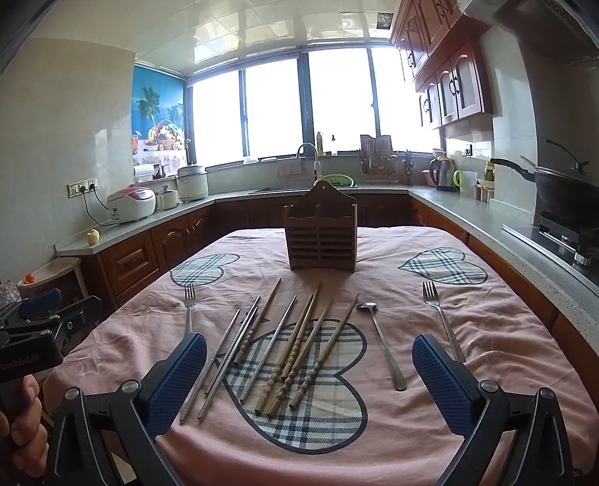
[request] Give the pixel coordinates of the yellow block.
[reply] I can't tell, because I don't see any yellow block.
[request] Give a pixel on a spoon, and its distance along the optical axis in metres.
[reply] (x=383, y=344), 0.277 m
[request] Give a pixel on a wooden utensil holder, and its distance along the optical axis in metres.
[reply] (x=321, y=235), 0.511 m
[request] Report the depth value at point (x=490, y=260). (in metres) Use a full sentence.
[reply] Point (x=490, y=260) has a depth from the camera of 0.481 m.
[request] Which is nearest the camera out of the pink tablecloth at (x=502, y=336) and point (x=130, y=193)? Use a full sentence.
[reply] In the comparison between the pink tablecloth at (x=502, y=336) and point (x=130, y=193), the closer to the camera is the pink tablecloth at (x=502, y=336).
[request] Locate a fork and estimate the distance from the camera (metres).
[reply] (x=189, y=306), 0.418 m
